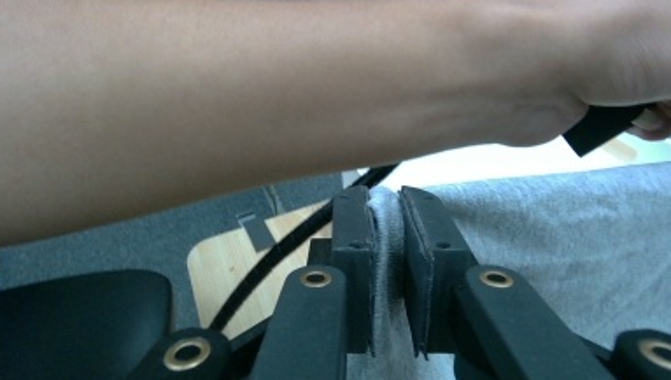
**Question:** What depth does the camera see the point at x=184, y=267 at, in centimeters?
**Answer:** Approx. 114.9 cm.

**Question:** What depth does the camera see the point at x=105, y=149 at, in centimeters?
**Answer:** Approx. 12.3 cm.

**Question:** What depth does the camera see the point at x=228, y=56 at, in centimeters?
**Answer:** Approx. 12.0 cm.

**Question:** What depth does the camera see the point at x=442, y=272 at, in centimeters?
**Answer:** Approx. 7.5 cm.

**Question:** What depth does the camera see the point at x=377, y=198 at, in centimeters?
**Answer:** Approx. 10.8 cm.

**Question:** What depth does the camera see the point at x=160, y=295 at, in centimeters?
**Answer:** Approx. 26.7 cm.

